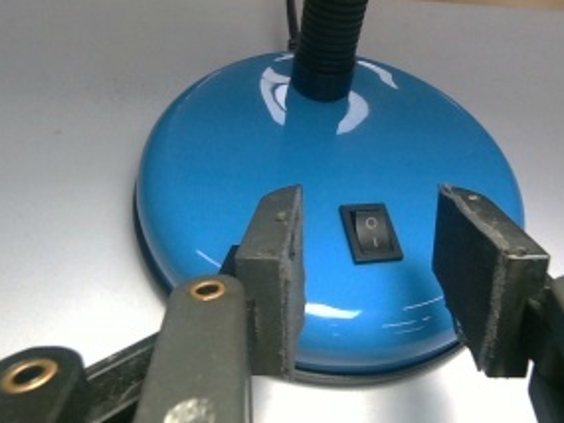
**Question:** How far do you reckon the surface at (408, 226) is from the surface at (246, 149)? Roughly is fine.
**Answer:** Roughly 6 centimetres.

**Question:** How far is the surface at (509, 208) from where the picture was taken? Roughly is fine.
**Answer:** Roughly 15 centimetres.

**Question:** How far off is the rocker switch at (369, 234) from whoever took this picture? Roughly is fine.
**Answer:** Roughly 13 centimetres.

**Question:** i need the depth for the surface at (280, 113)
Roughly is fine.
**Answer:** Roughly 16 centimetres.

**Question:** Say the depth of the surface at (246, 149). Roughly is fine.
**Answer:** Roughly 15 centimetres.

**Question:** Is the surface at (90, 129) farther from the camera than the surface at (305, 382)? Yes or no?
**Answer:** Yes.

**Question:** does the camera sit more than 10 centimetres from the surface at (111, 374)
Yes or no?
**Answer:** No.

